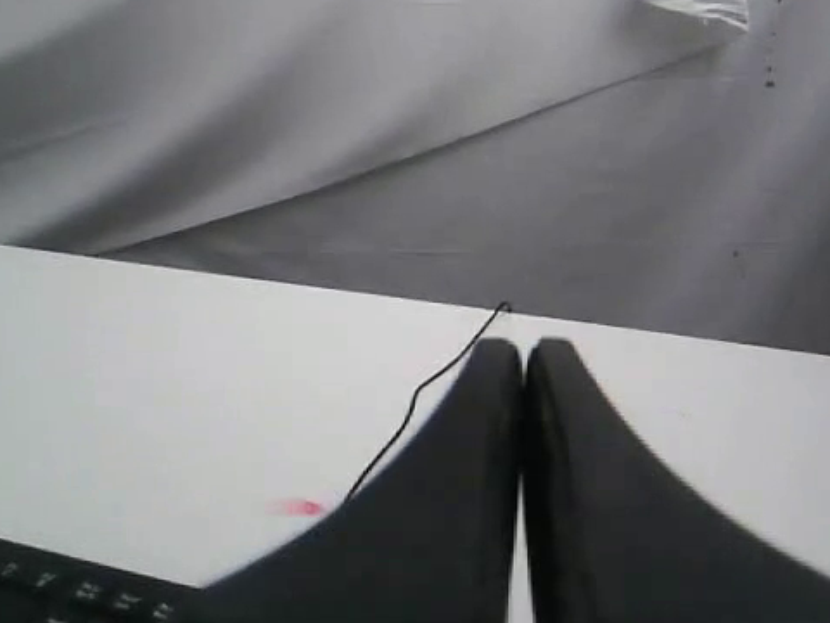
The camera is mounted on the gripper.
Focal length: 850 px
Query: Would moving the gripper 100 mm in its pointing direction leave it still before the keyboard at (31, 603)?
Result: Yes
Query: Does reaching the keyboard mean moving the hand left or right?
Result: left
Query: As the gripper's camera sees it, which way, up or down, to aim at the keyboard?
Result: down
